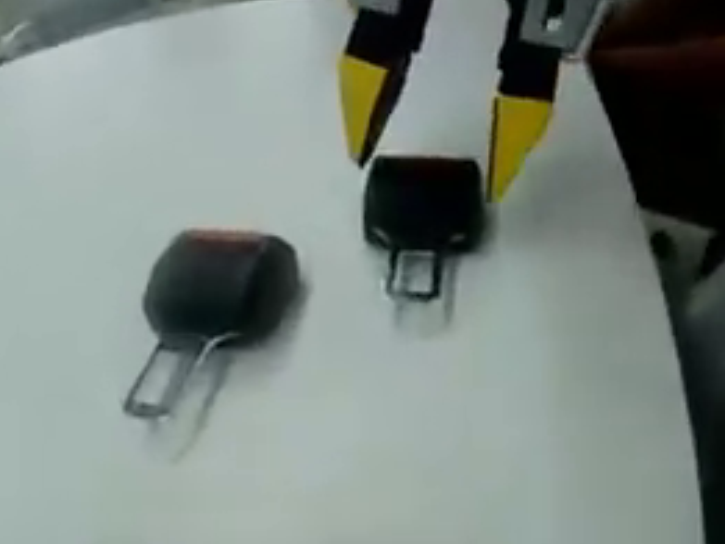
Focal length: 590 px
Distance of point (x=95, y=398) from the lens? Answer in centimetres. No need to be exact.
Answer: 21 centimetres.
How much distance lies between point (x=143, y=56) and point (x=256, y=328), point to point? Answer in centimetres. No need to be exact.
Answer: 39 centimetres.
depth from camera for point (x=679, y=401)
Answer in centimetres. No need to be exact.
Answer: 19 centimetres.
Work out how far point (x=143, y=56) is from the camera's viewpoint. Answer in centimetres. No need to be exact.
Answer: 49 centimetres.
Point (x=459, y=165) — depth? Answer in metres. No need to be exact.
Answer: 0.26 metres.
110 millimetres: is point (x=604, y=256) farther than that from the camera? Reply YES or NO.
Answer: YES.
